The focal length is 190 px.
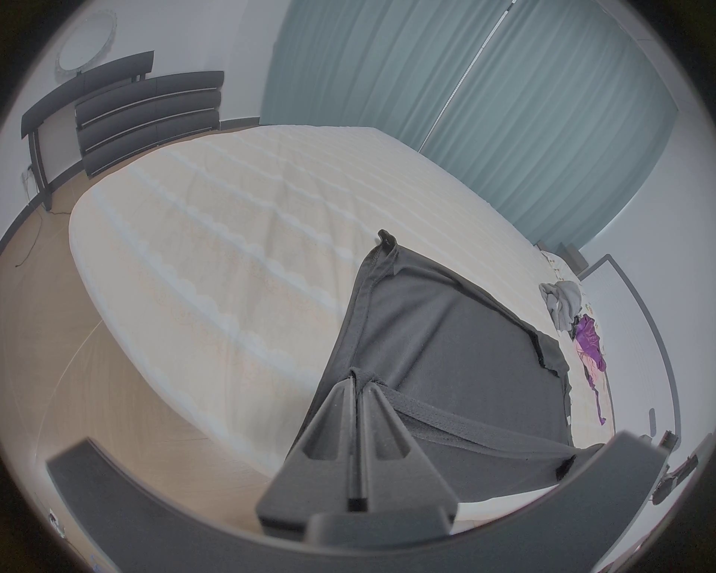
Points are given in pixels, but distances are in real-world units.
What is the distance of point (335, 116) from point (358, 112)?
21.3cm

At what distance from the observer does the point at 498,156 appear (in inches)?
41.55

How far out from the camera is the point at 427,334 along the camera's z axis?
8.75 inches

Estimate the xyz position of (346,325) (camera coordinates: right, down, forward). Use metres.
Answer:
(-0.011, 0.039, 0.191)

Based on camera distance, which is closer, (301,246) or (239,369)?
(239,369)

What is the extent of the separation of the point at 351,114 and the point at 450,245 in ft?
5.295

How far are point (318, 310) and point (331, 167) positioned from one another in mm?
356

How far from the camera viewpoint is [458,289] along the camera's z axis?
299 millimetres

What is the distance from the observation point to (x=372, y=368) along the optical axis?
6.84 inches

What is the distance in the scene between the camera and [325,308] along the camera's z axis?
0.196 metres

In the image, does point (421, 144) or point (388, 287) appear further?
point (421, 144)

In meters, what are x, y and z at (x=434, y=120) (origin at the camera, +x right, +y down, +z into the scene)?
(0.567, -1.218, 1.082)

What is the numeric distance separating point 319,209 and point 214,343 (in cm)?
23.1

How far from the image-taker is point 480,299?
30.6cm

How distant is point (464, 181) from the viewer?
50.86 inches

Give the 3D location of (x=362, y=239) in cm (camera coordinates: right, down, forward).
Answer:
(0.8, -7.0, 28.2)

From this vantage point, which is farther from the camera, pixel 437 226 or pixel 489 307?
pixel 437 226

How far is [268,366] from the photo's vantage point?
0.145 metres

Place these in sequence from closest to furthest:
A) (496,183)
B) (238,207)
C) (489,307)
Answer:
(238,207)
(489,307)
(496,183)

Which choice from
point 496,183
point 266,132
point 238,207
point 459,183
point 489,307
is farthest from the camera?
point 496,183

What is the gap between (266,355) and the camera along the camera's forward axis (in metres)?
0.148

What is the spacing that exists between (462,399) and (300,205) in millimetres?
331

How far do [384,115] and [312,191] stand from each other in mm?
1493
